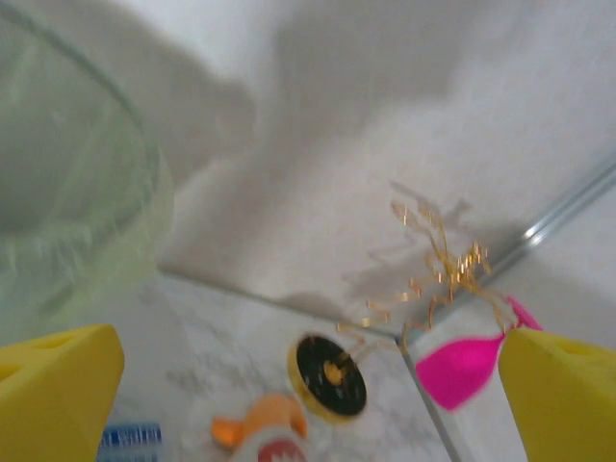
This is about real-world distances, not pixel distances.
Measured point to point, pixel (443, 165) and pixel (561, 180) are 274 mm apart.
The nearer to the camera, of pixel (300, 20) and pixel (86, 295), is pixel (86, 295).
Pixel (61, 207) appears at a camera distance of 291 mm.
Along the camera's viewing axis, pixel (561, 180) is 681 mm out.
The nearer to the camera, of pixel (548, 394) and pixel (443, 165), is pixel (548, 394).
